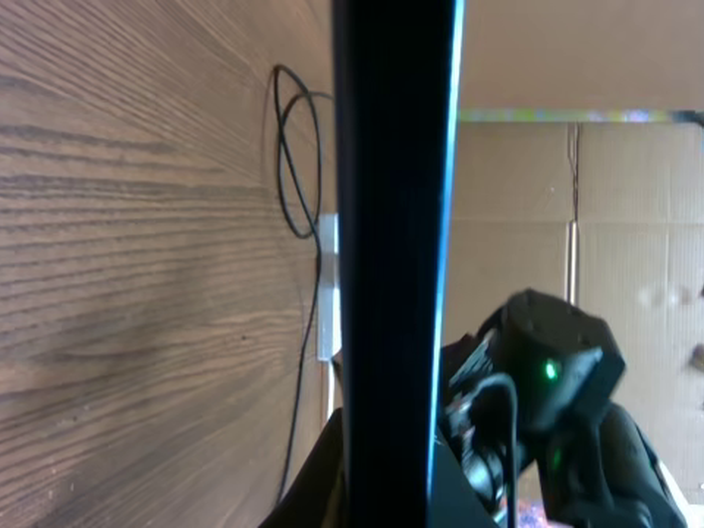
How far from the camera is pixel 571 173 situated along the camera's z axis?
3.180 feet

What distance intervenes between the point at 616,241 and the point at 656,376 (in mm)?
292

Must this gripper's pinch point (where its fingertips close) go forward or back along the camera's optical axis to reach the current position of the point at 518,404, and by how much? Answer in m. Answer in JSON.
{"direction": "forward", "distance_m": 0.161}

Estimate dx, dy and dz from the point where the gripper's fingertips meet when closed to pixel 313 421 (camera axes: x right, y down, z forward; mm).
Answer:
(-58, 180, 558)

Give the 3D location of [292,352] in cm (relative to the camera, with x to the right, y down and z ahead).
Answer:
(-6.8, 10.4, 56.4)

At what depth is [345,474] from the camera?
66mm

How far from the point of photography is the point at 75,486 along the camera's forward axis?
0.24 m

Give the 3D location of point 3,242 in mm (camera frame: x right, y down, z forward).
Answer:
(-140, -9, 204)

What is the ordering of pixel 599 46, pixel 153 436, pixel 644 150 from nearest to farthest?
pixel 153 436
pixel 599 46
pixel 644 150

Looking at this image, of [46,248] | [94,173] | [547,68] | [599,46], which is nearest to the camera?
[46,248]

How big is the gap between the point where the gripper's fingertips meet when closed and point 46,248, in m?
0.20

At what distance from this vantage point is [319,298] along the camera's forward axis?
0.66 m

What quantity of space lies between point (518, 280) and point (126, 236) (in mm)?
868

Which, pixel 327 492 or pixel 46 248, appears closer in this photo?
pixel 327 492

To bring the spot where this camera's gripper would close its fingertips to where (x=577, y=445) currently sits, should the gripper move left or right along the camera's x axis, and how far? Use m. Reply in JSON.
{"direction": "right", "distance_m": 0.126}

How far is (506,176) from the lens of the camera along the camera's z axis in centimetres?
100.0

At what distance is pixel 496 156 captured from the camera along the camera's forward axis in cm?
100.4

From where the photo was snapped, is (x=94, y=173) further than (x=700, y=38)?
No

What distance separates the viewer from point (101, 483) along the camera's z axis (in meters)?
0.26

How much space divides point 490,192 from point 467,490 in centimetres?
100.4

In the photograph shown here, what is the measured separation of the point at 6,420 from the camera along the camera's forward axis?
0.21 metres

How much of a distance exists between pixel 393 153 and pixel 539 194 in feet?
3.37

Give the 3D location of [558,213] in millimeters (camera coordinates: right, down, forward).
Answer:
(437, -107, 976)

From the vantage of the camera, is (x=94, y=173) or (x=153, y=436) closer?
(x=94, y=173)

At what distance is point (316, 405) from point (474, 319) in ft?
1.58

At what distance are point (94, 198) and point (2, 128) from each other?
0.182ft

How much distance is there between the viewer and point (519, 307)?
26.6 cm
